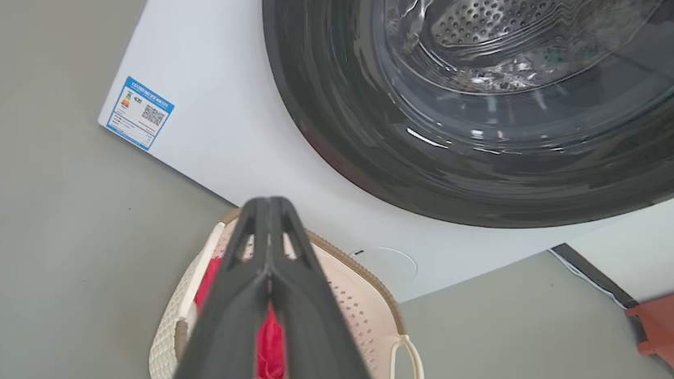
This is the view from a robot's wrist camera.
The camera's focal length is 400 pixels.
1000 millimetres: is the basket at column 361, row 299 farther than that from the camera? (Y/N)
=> N
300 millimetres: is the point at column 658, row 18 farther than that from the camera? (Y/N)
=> Y
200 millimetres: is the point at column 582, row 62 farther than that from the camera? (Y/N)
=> Y
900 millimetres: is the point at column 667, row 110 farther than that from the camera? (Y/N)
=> N
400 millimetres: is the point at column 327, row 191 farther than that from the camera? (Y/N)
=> Y
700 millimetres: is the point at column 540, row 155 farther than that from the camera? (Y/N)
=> N
